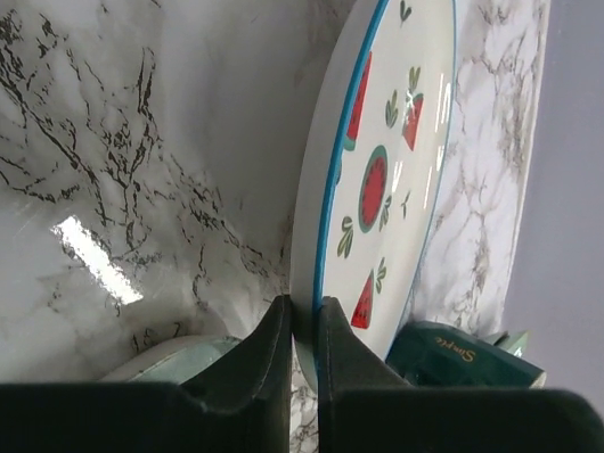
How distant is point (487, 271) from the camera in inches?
19.60

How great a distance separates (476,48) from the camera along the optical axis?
300 mm

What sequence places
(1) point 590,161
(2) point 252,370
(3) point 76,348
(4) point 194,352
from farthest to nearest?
(1) point 590,161 → (4) point 194,352 → (3) point 76,348 → (2) point 252,370

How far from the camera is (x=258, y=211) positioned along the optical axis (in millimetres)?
212

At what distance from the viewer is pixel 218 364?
8.8 cm

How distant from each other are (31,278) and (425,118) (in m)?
0.19

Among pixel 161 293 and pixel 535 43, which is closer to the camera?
pixel 161 293

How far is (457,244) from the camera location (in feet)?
1.32

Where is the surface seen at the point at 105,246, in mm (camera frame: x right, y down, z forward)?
(-71, 7, 165)

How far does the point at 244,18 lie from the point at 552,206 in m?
0.44

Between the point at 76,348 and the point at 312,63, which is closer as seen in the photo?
the point at 76,348

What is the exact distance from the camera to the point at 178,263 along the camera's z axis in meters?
0.19

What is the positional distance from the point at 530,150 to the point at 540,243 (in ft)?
0.42

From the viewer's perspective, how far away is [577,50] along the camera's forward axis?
1.250 ft

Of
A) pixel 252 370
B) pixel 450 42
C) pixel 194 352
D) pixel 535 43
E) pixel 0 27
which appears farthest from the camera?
pixel 535 43

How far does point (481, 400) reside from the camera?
32 mm

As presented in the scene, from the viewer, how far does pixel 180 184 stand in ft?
0.58

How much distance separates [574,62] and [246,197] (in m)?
0.35

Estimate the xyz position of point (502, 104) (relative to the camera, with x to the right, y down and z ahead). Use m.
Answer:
(0.165, -0.101, 0.362)

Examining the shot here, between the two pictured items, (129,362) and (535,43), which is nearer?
(129,362)

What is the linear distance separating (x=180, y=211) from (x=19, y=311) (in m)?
0.06

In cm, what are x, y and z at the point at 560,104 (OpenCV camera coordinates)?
(24.8, -11.8, 41.8)

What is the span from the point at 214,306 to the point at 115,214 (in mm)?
70
